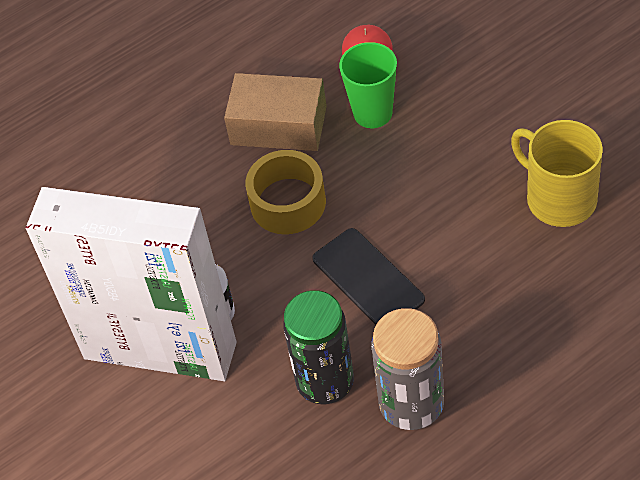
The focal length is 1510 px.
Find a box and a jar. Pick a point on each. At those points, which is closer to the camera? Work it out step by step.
Box: at (276, 111), depth ≈ 192.2 cm
Jar: at (318, 347), depth ≈ 163.7 cm
Comparison: 163.7 < 192.2
Answer: jar
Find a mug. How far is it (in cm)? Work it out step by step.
Position in the image: (563, 158)
Edges: (551, 122), (574, 224)
Apparent span = √((574 - 551)² + (224 - 122)²) = 105 px
Real span ≈ 12.8 cm
Distance from the camera = focal length × real span / apparent span = 1510 × 12.8 / 105 = 184.1 cm
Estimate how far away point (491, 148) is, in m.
1.930
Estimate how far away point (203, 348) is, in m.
1.717
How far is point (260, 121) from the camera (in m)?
1.919
